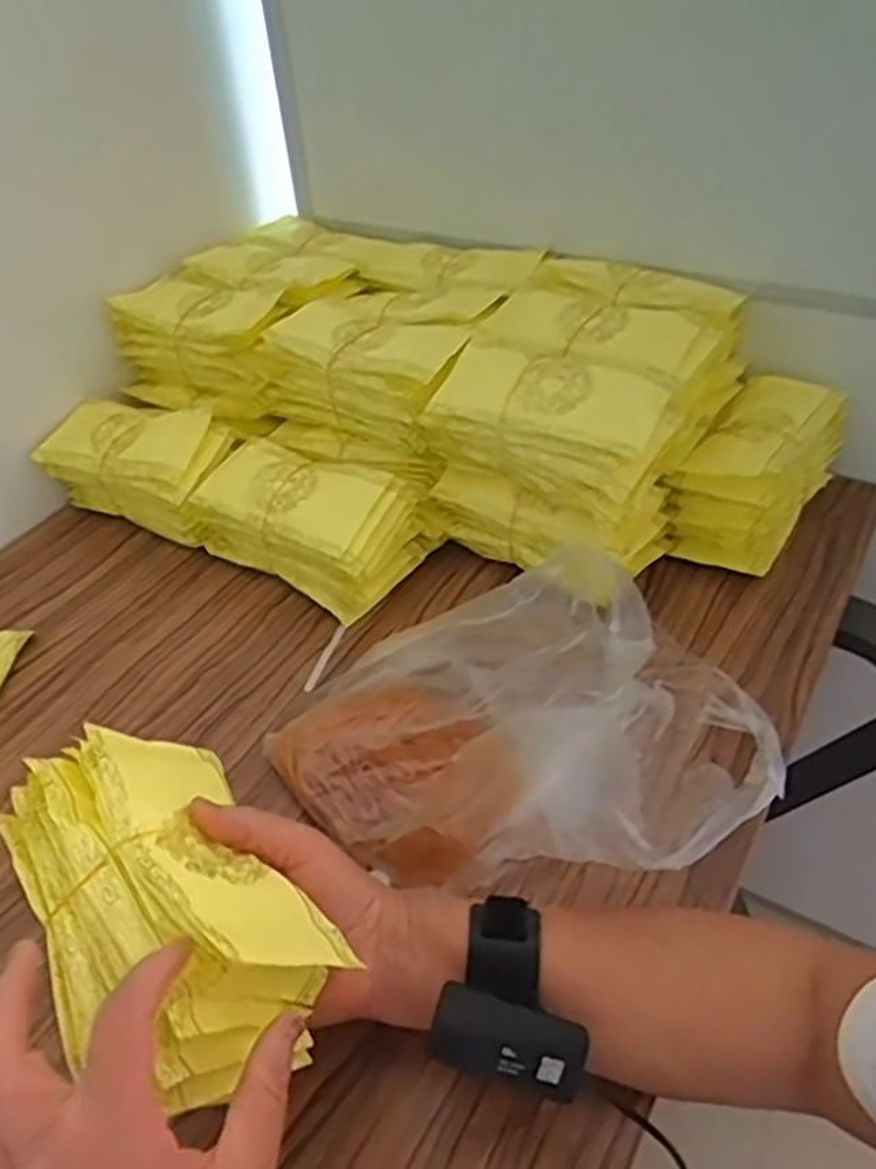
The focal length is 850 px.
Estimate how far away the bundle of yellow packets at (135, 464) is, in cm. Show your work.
Edge pixels: (33, 459), (237, 443)
Actual size ≈ 19.4 cm
Apparent size = sqrt((237 - 33)^2 + (459 - 443)^2) = 205 px
Distance from the camera = focal length * actual size / apparent size = 850 * 19.4 / 205 = 80.4 cm
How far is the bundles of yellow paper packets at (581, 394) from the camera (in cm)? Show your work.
Edge pixels: (422, 411), (723, 409)
Actual size ≈ 25.3 cm
Apparent size = sqrt((723 - 422)^2 + (411 - 409)^2) = 301 px
Distance from the camera = focal length * actual size / apparent size = 850 * 25.3 / 301 = 71.4 cm
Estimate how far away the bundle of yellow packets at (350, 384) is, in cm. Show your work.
Edge pixels: (256, 349), (463, 347)
Actual size ≈ 18.2 cm
Apparent size = sqrt((463 - 256)^2 + (349 - 347)^2) = 207 px
Distance from the camera = focal length * actual size / apparent size = 850 * 18.2 / 207 = 74.7 cm
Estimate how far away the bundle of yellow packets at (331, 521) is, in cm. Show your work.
Edge pixels: (214, 468), (410, 572)
Actual size ≈ 19.1 cm
Apparent size = sqrt((410 - 214)^2 + (572 - 468)^2) = 222 px
Distance from the camera = focal length * actual size / apparent size = 850 * 19.1 / 222 = 73.1 cm
